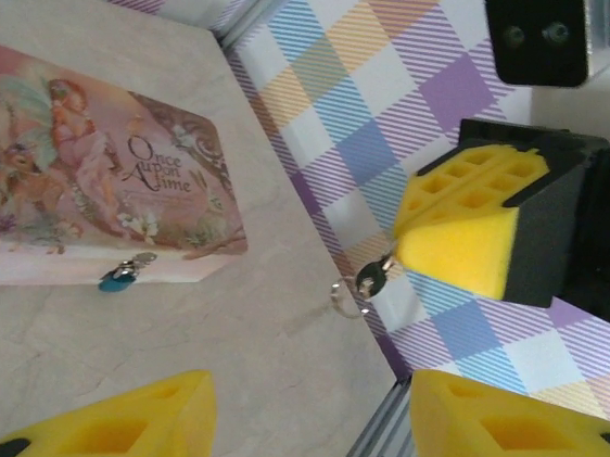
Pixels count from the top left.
> Who's farther from the camera here, the padlock seen at (118, 279) or the small silver key seen at (372, 279)? Format: JSON
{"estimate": "padlock"}
> What's the depth to the box seen at (89, 165) in m? Format: JSON
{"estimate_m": 0.358}
> How far off is the spot at (306, 170) from whoever took this picture in m? Format: JSON
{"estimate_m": 0.817}
> From the viewpoint of this shot, is the spot at (211, 327) under 0.3 metres away? Format: JSON
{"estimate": false}
